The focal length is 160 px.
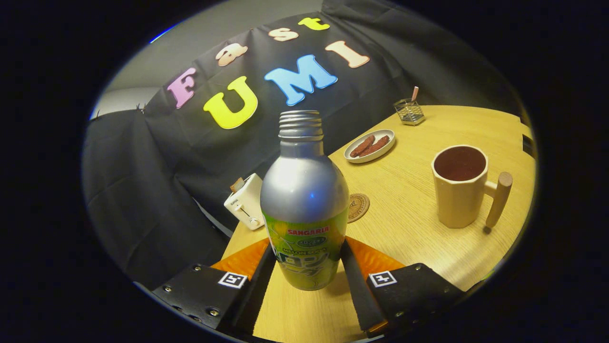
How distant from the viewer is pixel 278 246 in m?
0.10

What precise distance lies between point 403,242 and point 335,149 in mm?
637

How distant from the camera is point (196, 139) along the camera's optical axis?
64.5 centimetres

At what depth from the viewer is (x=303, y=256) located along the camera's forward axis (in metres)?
0.10

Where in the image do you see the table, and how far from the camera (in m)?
[418, 247], 0.158 m

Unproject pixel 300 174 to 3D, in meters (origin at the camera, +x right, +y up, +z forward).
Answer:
(-0.005, 0.002, 0.087)

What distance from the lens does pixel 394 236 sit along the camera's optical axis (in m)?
0.20

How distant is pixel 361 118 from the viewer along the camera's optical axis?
0.72m

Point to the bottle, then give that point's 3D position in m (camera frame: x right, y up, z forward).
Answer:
(304, 200), at (-0.003, -0.014, 0.083)

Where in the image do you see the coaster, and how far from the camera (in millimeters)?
(358,207), 312 millimeters

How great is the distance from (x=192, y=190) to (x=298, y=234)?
0.94 m

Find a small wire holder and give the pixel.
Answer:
(409, 112)

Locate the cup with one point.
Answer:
[460, 186]

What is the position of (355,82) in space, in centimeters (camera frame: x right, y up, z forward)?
(24.0, 57.4, 65.2)

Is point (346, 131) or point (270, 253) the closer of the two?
point (270, 253)

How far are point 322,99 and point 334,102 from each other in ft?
0.19

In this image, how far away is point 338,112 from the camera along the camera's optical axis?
2.295ft

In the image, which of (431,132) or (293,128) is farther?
(431,132)

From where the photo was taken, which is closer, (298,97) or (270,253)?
(270,253)

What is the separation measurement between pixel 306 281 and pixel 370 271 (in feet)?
0.23

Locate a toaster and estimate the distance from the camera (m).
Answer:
(246, 202), 0.435 m

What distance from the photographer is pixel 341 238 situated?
110 millimetres

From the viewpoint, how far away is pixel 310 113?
0.09m
